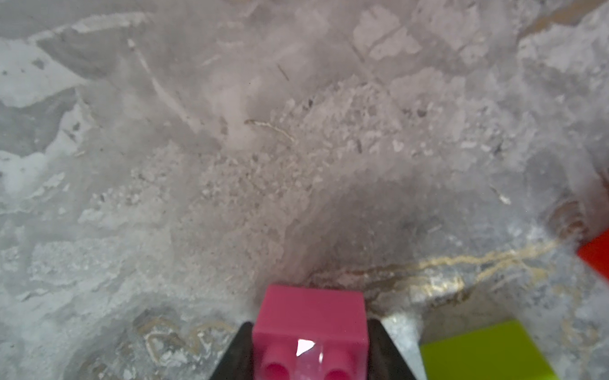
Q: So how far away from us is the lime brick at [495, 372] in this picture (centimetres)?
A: Around 8.5 centimetres.
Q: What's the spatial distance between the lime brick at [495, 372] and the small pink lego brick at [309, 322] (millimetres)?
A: approx 53 millimetres
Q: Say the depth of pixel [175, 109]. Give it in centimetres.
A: Close to 9.3 centimetres.
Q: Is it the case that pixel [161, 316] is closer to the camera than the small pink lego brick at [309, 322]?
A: No
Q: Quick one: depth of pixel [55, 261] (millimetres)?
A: 119 millimetres from the camera.
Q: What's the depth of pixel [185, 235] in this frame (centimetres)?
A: Estimated at 10.6 centimetres.
